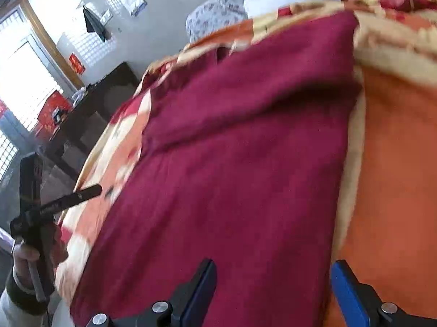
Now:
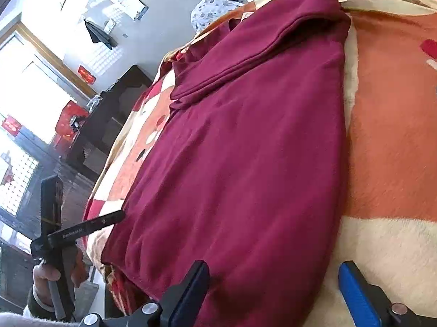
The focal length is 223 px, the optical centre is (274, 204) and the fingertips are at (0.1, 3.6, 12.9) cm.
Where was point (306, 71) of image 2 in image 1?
[297, 160]
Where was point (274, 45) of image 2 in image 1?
[265, 105]
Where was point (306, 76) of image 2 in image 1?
[296, 170]
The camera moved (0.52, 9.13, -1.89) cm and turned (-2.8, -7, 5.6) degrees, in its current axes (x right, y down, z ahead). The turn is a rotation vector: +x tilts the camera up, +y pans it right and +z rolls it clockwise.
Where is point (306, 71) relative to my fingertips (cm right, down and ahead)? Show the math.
Match in image 1: (297, 160)
Lens distortion: too large to triangulate
Estimated depth ≈ 20.6 cm
Right of the camera ≈ 3.5 cm
Down from the camera ≈ -14.2 cm
Offset = (right, down, depth) - fingertips = (3.5, -14.2, 20.6) - (0.1, 3.6, 12.9) = (3.4, -17.8, 7.7) cm
Would closing now pinch that exact spot? no
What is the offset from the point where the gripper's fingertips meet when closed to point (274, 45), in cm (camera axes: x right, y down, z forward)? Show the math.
Match in image 1: (265, 105)
Lens distortion: too large to triangulate
Estimated depth ≈ 23.7 cm
Right of the camera ≈ 0.1 cm
Down from the camera ≈ -20.9 cm
Offset = (right, down, depth) - fingertips = (0.1, -20.9, 23.7) - (0.1, 3.6, 12.9) = (0.0, -24.5, 10.8) cm
Would closing now pinch that exact spot? no
